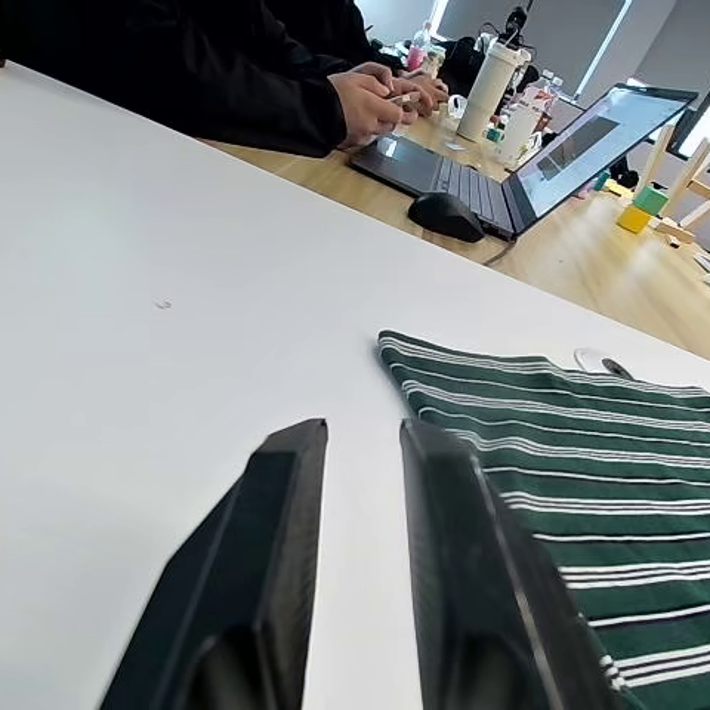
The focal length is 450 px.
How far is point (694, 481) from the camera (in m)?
0.285
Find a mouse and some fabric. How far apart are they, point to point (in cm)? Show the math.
Mouse: pixel (443, 213), depth ~ 50.5 cm
Fabric: pixel (675, 533), depth ~ 24.0 cm
Gap in the image plane ~ 28.1 cm
Depth gap = 50.5 - 24.0 = 26.5 cm
Total distance = sqrt(gap in the image plane**2 + depth gap**2) = sqrt(28.1**2 + 26.5**2) = 38.6 cm
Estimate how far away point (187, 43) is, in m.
0.433
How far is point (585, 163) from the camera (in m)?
0.588
